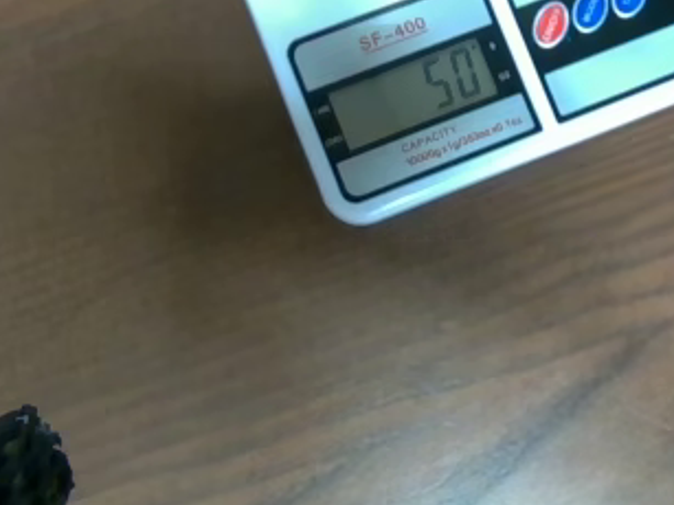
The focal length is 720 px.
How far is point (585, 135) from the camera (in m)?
0.233
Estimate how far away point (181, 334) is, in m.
0.225
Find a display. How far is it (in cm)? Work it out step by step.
Location: (442, 82)
Endpoints: (339, 121), (487, 65)
Size in pixels = √((487 − 339)² + (121 − 65)²) = 158 px
True size ≈ 5.1 cm
Depth = focal length × true size ÷ size in pixels = 720 × 5.1 ÷ 158 = 23.2 cm
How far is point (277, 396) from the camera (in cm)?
22.3
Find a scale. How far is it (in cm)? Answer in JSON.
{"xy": [497, 12], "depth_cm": 23.1}
